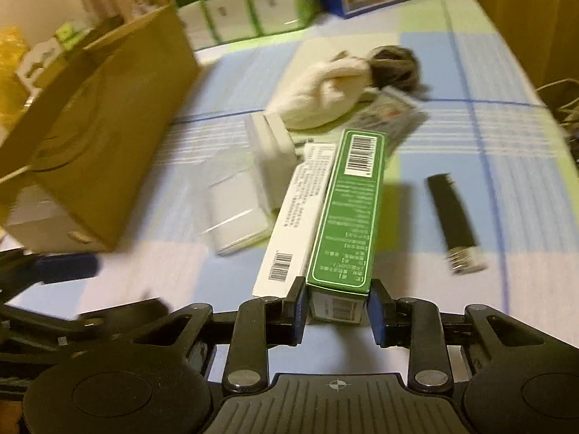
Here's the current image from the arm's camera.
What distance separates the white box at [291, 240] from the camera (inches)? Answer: 6.6
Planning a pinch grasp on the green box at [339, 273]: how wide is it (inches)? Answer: 1.0
